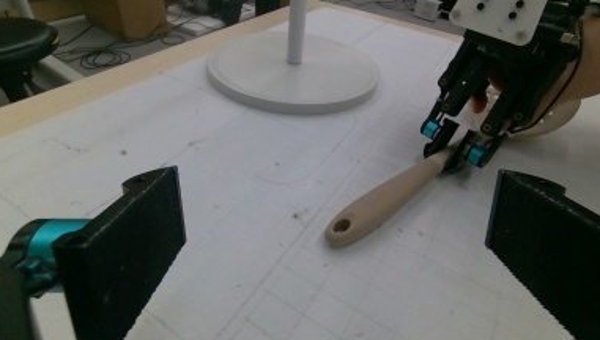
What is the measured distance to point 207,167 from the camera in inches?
10.93

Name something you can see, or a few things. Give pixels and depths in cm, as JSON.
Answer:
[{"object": "handle", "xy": [377, 205], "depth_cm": 23.6}]

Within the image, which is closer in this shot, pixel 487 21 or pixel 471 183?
pixel 487 21

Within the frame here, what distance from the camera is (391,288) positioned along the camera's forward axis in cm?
20.8

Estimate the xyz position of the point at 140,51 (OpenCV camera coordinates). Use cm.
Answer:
(-87.0, -65.1, 185.6)

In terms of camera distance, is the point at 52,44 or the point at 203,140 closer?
the point at 203,140

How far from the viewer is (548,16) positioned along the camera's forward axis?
22.9 cm

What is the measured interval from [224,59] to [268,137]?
5.93 inches

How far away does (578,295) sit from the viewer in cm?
6.7

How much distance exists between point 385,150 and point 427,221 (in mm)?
87

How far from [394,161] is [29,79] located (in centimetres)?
106.4

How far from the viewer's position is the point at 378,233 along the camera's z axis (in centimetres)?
24.0

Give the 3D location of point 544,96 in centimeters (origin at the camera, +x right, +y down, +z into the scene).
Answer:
(18.5, -5.6, 25.6)

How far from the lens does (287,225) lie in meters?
0.24

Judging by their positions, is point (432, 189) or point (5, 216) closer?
point (5, 216)

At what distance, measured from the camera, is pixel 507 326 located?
0.20m

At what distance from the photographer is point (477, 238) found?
245 mm

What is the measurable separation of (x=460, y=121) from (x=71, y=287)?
38.6cm
